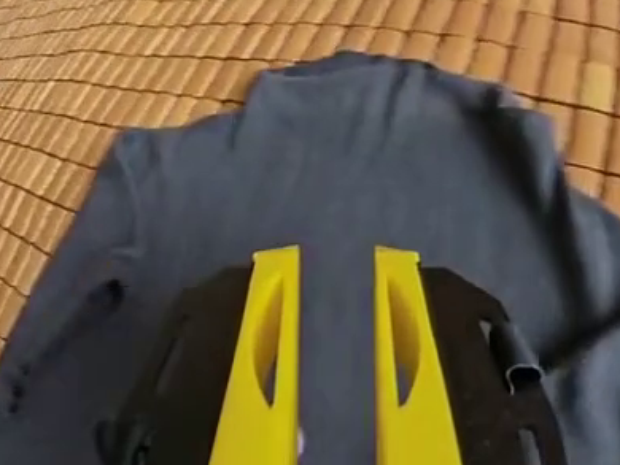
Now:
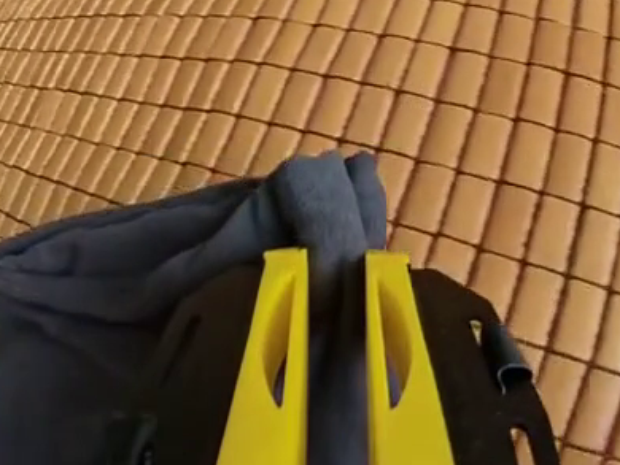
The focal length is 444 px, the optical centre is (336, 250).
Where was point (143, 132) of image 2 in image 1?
out of view
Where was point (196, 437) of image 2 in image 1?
on the gripper
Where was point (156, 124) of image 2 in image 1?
out of view
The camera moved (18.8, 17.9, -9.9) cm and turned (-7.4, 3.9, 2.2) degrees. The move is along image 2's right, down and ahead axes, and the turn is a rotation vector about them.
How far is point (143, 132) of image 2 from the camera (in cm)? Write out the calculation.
In image 1: out of view, so can't triangulate
Depth by eye ≈ 30.3 cm
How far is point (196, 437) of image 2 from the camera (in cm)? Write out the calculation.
In image 1: it moves with the camera, so can't triangulate
Depth by eye ≈ 6.8 cm
